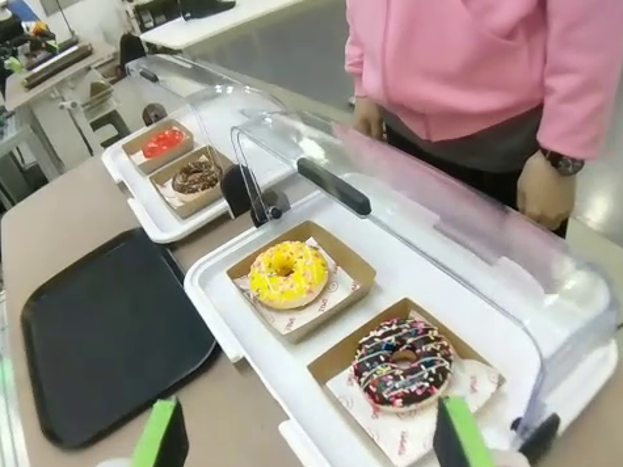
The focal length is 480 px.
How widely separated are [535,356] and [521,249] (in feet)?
0.547

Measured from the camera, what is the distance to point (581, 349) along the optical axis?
27.7 centimetres

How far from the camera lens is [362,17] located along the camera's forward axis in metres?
0.663

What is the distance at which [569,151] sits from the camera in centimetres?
54.5

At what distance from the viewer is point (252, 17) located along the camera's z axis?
1749 mm

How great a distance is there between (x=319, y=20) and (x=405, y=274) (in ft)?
10.436

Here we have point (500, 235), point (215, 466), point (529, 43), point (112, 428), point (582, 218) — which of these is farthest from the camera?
point (582, 218)

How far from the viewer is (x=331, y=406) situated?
1.432ft

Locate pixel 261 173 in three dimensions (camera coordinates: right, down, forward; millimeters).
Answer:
(-74, -89, 698)

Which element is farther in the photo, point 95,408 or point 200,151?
point 200,151

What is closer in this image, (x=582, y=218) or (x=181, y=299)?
(x=181, y=299)

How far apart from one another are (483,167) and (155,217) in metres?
0.535

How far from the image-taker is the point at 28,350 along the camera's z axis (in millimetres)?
589

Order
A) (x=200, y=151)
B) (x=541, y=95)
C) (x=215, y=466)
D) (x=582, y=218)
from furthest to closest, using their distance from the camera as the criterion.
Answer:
1. (x=582, y=218)
2. (x=200, y=151)
3. (x=541, y=95)
4. (x=215, y=466)

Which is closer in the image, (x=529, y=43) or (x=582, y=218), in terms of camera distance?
(x=529, y=43)

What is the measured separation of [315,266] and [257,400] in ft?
0.543

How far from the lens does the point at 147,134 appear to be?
3.210 feet

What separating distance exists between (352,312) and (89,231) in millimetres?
533

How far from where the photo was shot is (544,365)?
24.7cm

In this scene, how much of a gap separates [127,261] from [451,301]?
1.586 ft

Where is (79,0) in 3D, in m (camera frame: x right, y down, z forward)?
(-2.451, -2.550, 4.235)

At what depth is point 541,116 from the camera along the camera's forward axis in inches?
23.68

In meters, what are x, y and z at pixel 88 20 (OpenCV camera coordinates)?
(-2.391, -2.366, 4.404)
